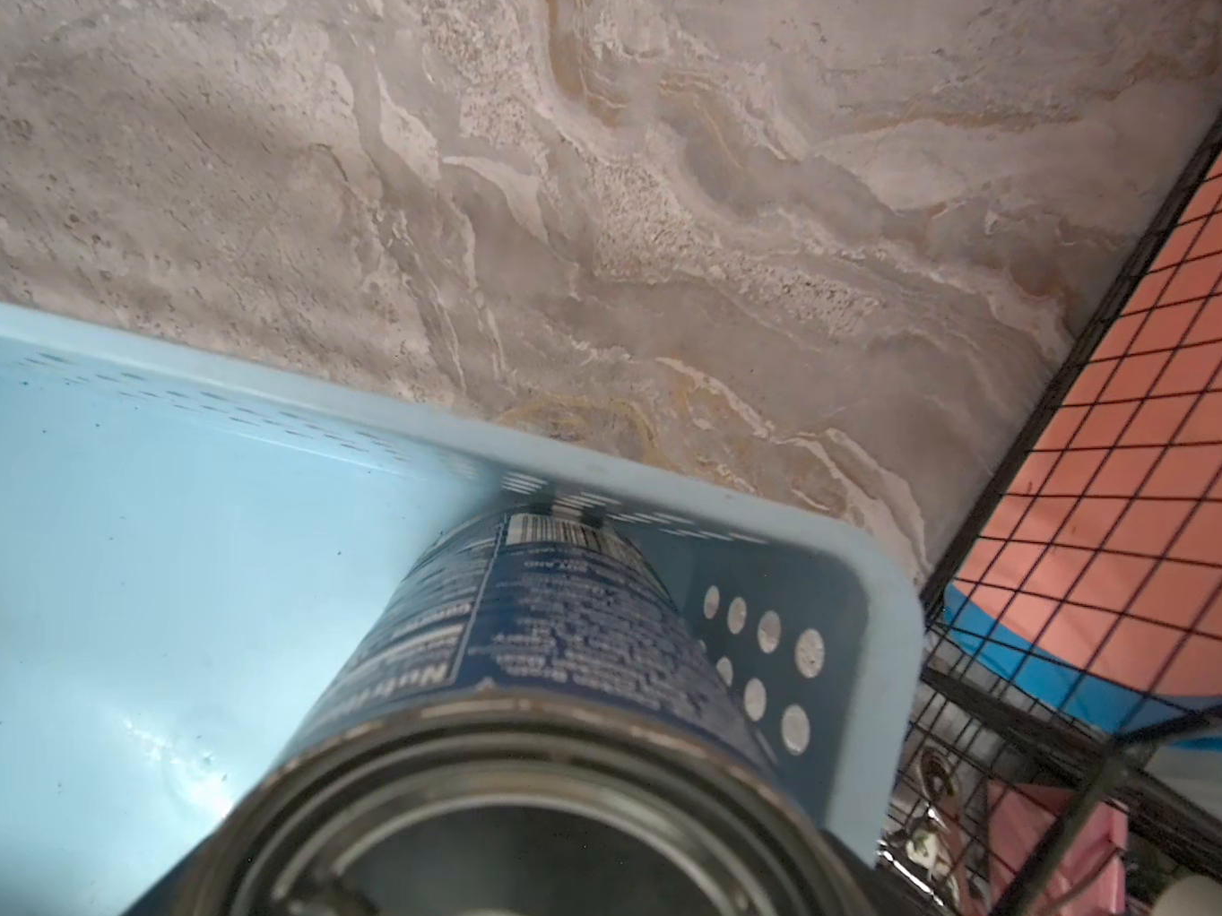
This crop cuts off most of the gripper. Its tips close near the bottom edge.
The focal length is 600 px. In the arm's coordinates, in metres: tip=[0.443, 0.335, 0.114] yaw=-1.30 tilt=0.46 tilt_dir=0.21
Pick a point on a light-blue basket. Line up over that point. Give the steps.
Light-blue basket: at (64, 543)
Spot straight below the gripper: (523, 692)
Offset right in the picture ≈ -0.140 m
Offset up in the picture ≈ 0.043 m
Picture right, in the arm's axes = (cos(yaw), sin(yaw)) = (cos(-1.30), sin(-1.30)) = (0.267, -0.964)
Picture up, in the arm's axes = (-sin(yaw), cos(yaw)) = (0.964, 0.267)
Move = offset right × picture right + offset up × picture up = -0.140 × (0.267, -0.964) + 0.043 × (0.964, 0.267) = (0.004, 0.146) m
New position = tip + move = (0.443, 0.335) + (0.004, 0.146) = (0.447, 0.481) m
Distance to move = √(0.004² + 0.146²) = 0.146 m
Lined up already (within 0.02 m)? 0.146 ≥ 0.02, so no
